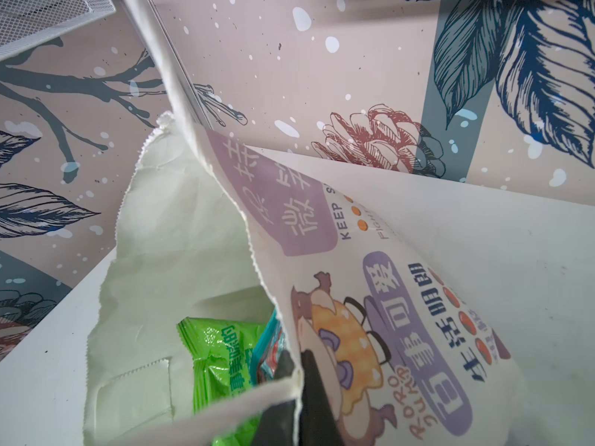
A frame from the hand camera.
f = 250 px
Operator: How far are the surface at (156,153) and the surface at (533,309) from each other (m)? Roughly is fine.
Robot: Approximately 0.41 m.
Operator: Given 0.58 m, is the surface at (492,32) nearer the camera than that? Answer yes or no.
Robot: Yes.
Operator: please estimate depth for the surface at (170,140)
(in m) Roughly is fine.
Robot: It's roughly 0.12 m from the lens.
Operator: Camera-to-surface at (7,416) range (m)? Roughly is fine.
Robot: It's roughly 0.36 m from the lens.
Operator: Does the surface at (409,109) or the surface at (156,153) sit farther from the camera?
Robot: The surface at (409,109), it's more distant.
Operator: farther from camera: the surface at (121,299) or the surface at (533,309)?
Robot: The surface at (533,309) is the farther one.
